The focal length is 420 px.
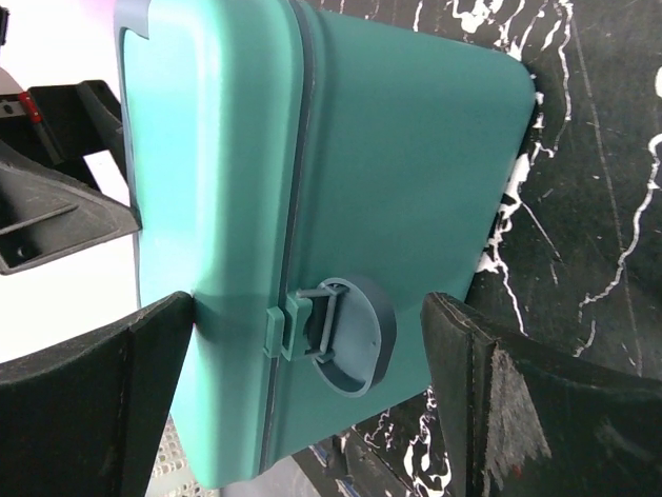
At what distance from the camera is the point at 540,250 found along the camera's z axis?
198 millimetres

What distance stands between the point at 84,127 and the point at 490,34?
27.4 cm

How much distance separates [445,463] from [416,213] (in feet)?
0.619

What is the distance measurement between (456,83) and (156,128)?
0.118 m

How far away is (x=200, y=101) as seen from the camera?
116mm

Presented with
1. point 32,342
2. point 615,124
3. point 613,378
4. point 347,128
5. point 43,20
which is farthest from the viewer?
point 32,342

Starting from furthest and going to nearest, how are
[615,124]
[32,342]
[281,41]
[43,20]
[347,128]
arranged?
[32,342], [43,20], [615,124], [347,128], [281,41]

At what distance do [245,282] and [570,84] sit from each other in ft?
0.523

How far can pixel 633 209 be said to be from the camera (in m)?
0.163

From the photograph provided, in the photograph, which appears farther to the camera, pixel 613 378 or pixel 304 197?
pixel 304 197

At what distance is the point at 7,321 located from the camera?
0.655 meters

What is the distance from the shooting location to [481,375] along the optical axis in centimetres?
9.4

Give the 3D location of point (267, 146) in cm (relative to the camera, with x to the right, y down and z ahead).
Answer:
(-1.8, -3.0, 12.1)

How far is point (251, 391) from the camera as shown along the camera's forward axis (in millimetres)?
167

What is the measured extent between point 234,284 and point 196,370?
46 millimetres

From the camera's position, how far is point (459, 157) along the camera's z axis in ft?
0.572

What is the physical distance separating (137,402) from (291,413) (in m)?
0.102

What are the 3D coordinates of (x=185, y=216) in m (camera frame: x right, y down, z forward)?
(-0.050, -0.011, 0.142)

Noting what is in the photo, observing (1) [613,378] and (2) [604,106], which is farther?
(2) [604,106]

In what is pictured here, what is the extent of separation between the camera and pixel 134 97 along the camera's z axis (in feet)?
0.632

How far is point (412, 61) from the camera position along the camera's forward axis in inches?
5.71

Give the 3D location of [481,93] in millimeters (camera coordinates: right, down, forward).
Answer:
(61, -63, 167)

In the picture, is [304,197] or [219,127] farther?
[304,197]
